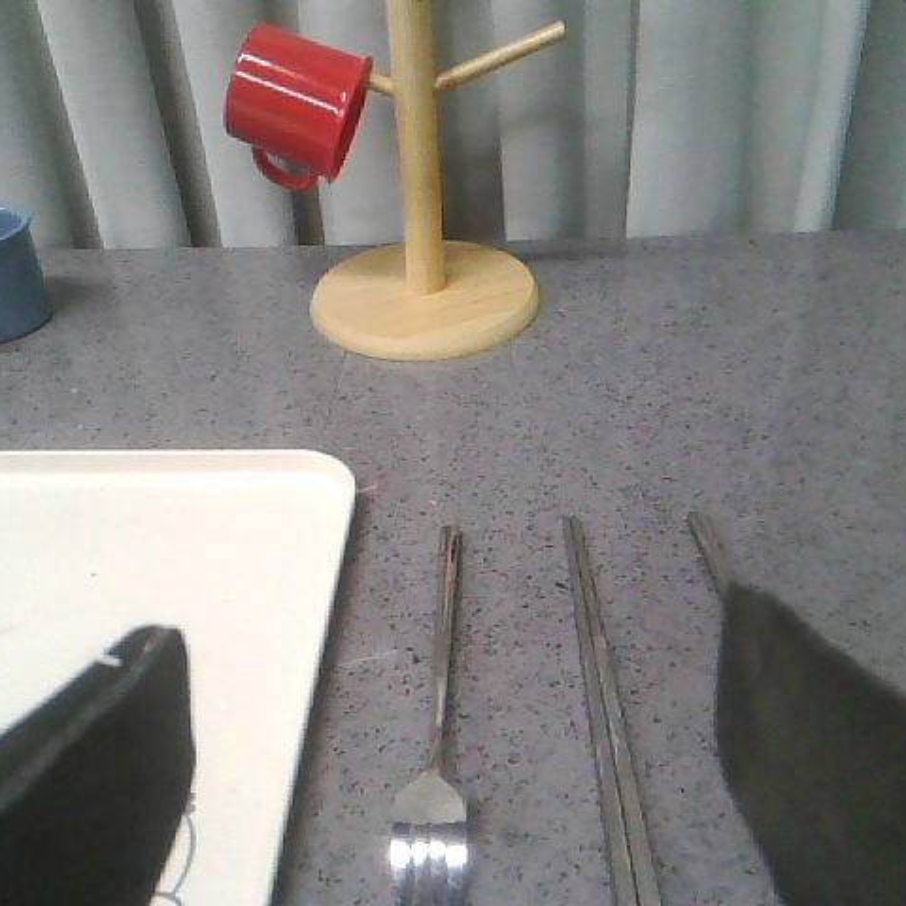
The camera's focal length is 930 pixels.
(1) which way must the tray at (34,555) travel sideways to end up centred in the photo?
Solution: right
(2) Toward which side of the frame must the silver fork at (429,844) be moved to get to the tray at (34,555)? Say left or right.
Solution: left
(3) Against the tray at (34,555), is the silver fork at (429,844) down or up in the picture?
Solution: down
